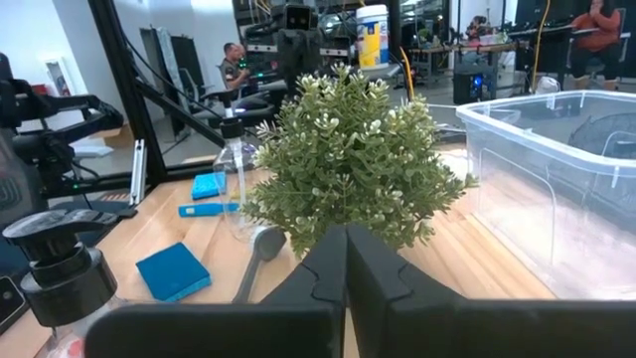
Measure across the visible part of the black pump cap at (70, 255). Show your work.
Actual size ≈ 4.8 cm
Edge pixels: (55, 210), (90, 313)
Size in the image = √((90 - 55)² + (313 - 210)²) = 109 px
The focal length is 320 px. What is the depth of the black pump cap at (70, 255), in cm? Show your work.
Depth = focal length × actual size / size in the image = 320 × 4.8 / 109 = 14.1 cm
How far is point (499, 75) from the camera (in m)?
4.907
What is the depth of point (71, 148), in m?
0.779
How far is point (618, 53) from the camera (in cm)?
445.2
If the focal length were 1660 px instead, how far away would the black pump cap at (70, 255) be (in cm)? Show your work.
Depth = focal length × actual size / size in the image = 1660 × 4.8 / 109 = 73.1 cm
